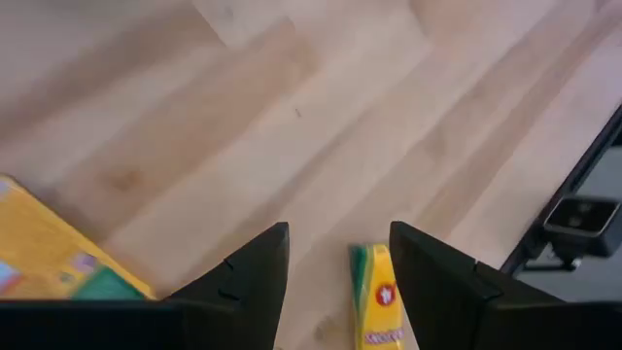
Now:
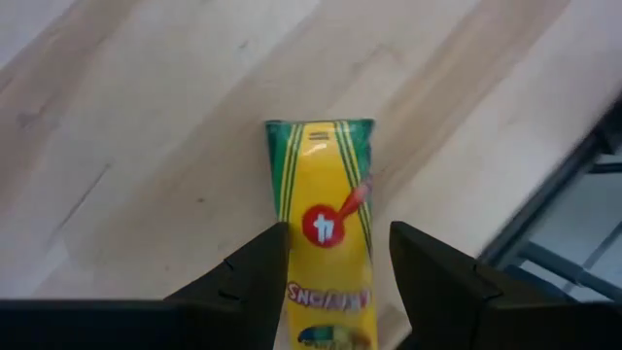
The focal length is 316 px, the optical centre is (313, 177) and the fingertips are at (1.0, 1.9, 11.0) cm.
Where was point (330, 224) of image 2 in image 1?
[389, 293]
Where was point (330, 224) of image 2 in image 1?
[389, 293]
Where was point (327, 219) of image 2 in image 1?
[387, 289]
